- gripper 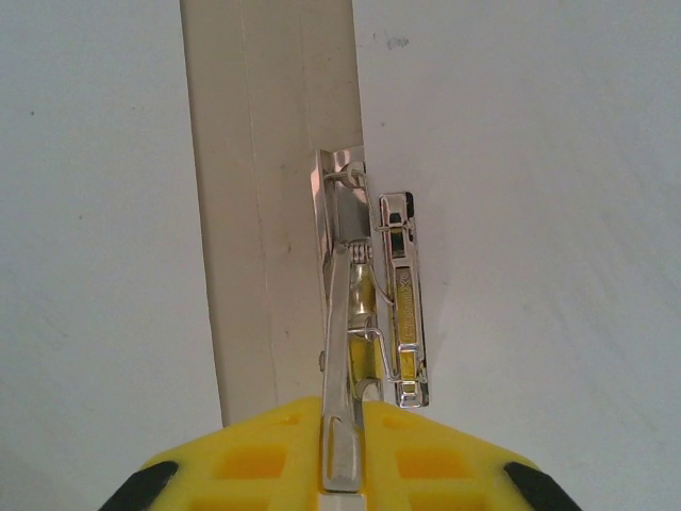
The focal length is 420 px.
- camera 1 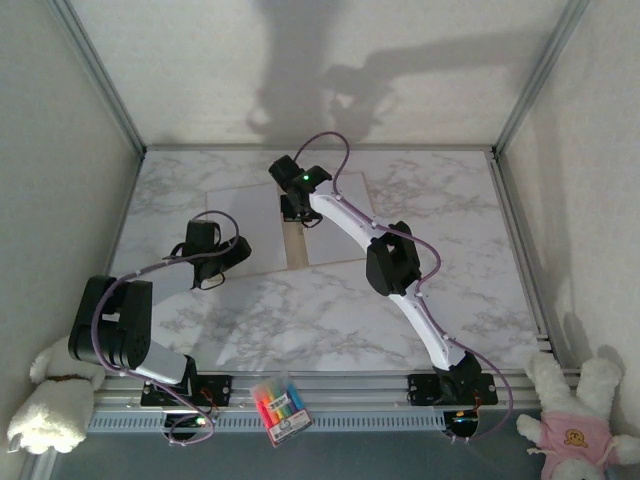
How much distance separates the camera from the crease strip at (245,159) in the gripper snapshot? 14.0 cm
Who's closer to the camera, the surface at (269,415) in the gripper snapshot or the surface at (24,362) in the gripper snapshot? the surface at (269,415) in the gripper snapshot
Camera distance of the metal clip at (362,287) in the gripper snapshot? 13.1 cm
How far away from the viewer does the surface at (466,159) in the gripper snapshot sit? 13.3 cm
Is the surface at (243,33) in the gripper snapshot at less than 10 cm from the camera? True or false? false
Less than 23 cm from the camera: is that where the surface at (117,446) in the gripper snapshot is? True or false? true
